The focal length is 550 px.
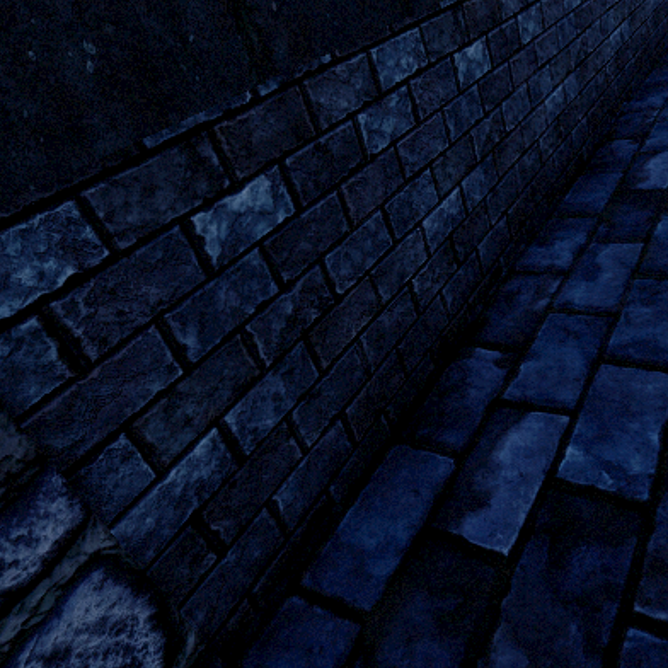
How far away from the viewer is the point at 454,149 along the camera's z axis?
2022 mm

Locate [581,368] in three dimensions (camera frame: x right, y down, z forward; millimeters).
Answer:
(841, 114, 1772)

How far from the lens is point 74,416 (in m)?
1.12

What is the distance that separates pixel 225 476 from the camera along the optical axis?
55.3 inches

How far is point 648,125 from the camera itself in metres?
3.27

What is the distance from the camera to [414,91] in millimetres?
1796

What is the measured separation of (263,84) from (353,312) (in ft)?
2.30

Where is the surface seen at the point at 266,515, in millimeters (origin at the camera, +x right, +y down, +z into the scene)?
(-166, 471, 1522)

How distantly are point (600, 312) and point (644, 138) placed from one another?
1807mm

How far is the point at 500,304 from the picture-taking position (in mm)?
2280

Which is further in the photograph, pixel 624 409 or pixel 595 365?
pixel 595 365

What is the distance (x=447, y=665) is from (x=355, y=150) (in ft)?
4.42

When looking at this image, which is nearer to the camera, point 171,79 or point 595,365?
point 171,79

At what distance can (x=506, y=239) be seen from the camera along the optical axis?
8.02 ft

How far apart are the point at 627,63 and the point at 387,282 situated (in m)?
3.35

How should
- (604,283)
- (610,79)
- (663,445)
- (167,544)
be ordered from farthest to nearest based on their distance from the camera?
(610,79) > (604,283) > (663,445) > (167,544)

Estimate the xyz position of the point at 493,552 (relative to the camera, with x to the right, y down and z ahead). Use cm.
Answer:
(42, 56, 143)

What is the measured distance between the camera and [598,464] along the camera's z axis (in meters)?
1.48

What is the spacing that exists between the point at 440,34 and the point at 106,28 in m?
1.27

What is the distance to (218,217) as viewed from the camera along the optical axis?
129 centimetres

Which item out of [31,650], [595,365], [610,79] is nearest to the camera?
[31,650]

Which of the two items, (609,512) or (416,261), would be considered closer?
(609,512)

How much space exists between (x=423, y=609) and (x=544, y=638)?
293mm
